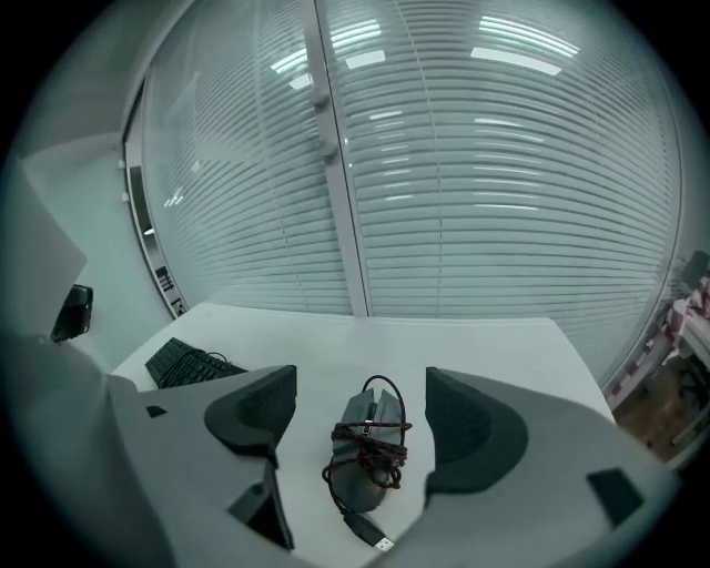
Question: Which is closer to where the photo was taken from, the spot at 240,279 or the spot at 343,206? Format: JSON
Answer: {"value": "spot at 343,206"}

Question: I'd like the distance from the camera to the spot at 328,256. Give it in cm. Format: JSON
Answer: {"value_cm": 38.6}

Question: Tell me the distance from the viewpoint to the spot at 449,257. Give it in cm. Format: JSON
Answer: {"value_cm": 30.8}

Question: How far into the scene is the spot at 271,252, counting from the camera (cm)? Format: JSON
Answer: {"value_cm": 43.1}

Question: How far does the camera sit from the spot at 227,264 (cm)? Format: JSON
Answer: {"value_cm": 51.3}

